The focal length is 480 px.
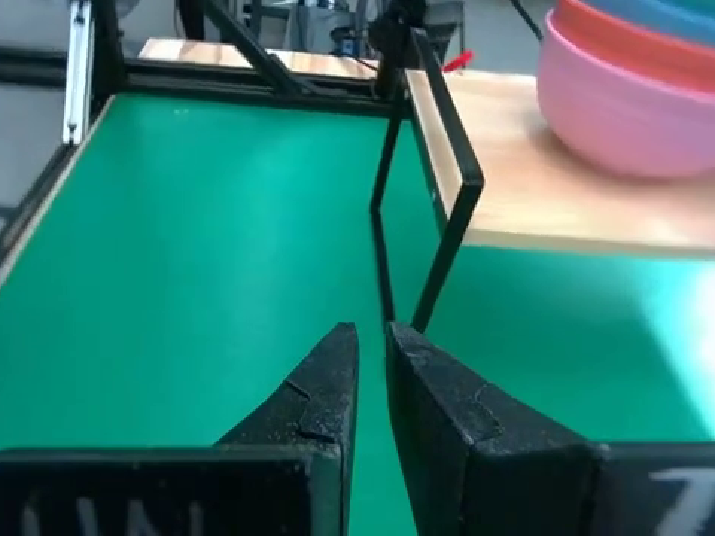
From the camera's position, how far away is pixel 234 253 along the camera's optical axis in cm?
42.8

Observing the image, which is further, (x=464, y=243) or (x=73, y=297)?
(x=73, y=297)

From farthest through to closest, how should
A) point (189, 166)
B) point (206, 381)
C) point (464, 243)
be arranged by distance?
1. point (189, 166)
2. point (206, 381)
3. point (464, 243)

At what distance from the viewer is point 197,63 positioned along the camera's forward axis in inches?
24.96

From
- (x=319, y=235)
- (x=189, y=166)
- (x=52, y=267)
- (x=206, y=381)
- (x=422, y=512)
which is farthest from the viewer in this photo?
(x=189, y=166)

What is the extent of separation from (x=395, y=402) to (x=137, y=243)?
1.259 feet

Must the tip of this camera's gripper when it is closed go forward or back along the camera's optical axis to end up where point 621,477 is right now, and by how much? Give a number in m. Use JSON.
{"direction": "back", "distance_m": 0.073}

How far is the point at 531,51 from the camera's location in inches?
118.79

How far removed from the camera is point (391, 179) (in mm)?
542

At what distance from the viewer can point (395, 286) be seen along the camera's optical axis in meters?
0.43

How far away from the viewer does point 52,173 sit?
18.48 inches

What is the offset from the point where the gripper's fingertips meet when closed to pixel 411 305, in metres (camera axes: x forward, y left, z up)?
(0.308, -0.040, -0.014)

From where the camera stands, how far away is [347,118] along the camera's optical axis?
62.0 cm

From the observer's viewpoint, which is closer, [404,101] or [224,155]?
[404,101]

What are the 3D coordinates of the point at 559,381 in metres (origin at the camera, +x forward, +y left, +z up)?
(0.384, -0.156, -0.088)

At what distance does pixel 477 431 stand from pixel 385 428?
0.939 ft

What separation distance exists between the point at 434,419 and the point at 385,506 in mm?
257

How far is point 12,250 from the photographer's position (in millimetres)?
394

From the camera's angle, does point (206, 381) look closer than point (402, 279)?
Yes

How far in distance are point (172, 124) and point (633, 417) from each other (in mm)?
541

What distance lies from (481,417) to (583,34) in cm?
27.0

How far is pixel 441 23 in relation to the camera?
0.55 meters

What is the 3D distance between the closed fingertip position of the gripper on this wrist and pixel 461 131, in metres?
0.19

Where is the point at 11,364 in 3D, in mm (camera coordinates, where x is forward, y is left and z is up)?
(324, 240, -67)

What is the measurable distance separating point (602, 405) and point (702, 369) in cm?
11.1

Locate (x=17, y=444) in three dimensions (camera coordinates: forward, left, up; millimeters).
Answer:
(289, 210, -109)

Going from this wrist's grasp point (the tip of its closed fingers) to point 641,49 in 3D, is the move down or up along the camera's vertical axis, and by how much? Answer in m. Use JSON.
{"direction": "up", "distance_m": 0.127}
